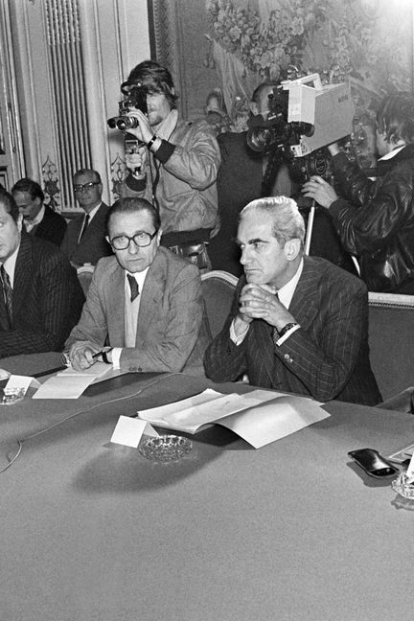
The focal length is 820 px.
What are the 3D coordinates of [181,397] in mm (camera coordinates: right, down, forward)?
(-75, 257, 2422)

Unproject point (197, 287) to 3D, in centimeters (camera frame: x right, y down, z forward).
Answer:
(-4, -9, 316)

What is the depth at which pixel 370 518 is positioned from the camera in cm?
151

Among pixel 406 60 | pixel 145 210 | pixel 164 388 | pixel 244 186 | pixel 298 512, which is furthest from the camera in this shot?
pixel 244 186

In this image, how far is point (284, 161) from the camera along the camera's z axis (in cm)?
475

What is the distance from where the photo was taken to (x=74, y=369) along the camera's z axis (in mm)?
2777

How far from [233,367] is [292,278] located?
1.20 ft

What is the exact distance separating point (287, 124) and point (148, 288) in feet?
5.09

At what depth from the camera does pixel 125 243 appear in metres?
3.16

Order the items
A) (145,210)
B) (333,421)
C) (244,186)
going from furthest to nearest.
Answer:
(244,186) → (145,210) → (333,421)

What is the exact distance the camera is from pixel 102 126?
616cm

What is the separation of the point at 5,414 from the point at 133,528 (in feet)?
3.02

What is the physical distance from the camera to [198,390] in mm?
2475

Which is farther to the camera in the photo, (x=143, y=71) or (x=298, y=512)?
(x=143, y=71)

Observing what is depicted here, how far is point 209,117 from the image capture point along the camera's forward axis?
519 cm

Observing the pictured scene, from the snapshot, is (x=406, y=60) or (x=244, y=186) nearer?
(x=406, y=60)

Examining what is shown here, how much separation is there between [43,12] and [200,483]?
18.4ft

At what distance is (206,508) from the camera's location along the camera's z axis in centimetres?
162

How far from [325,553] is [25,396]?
4.54 feet

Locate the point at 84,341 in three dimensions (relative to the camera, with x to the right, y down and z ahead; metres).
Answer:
(-0.45, 0.11, 3.00)

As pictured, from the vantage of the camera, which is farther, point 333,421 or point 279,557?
point 333,421

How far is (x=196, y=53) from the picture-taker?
5.22 metres

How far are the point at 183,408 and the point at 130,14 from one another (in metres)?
4.16
